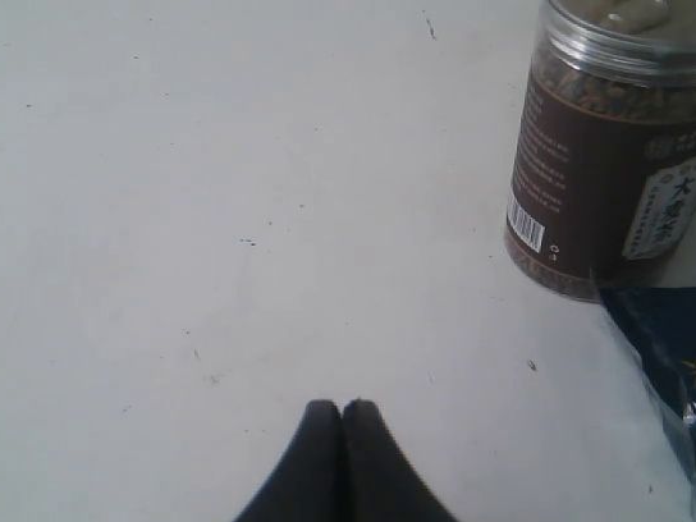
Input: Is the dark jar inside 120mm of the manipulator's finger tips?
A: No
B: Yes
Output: A
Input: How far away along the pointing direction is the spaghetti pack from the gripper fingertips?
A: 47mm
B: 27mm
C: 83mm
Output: C
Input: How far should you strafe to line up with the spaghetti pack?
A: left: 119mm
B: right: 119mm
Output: B
